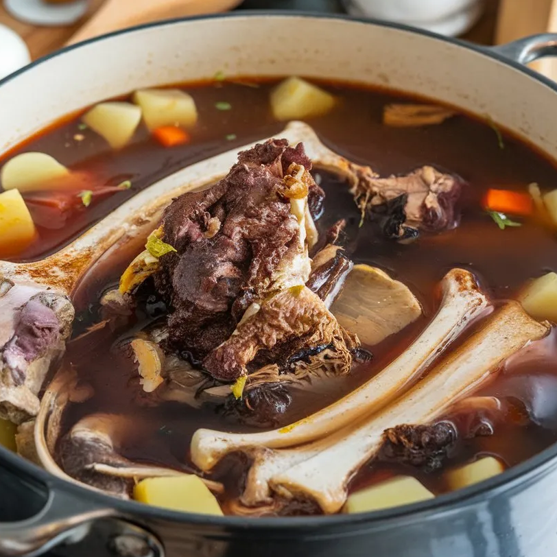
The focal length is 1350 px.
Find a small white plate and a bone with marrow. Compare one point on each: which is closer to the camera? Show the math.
Small white plate: at (39, 7), depth ≈ 89.0 cm
Bone with marrow: at (411, 407), depth ≈ 56.2 cm
Compare the depths: 56.2 < 89.0
Closer to the camera: bone with marrow
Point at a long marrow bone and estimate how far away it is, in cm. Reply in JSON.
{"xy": [62, 285], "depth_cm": 61.0}
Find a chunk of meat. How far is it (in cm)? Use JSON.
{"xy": [235, 244], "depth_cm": 56.4}
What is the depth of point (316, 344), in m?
0.57
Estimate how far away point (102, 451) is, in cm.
54.1
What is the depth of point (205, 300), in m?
0.56
